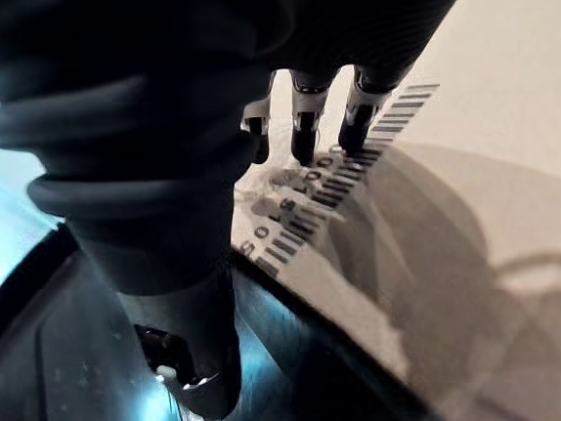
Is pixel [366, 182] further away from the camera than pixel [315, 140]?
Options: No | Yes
No
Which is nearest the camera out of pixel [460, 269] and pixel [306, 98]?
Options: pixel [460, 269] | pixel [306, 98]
pixel [460, 269]
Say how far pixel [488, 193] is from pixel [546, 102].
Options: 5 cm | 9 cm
5 cm
